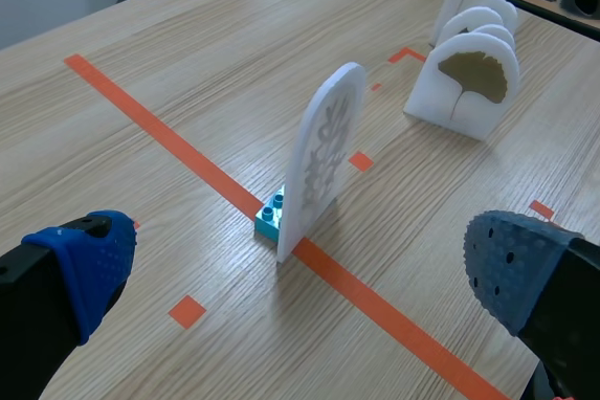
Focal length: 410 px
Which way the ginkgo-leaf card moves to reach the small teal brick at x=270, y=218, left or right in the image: left.
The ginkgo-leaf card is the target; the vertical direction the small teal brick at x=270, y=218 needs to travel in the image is up.
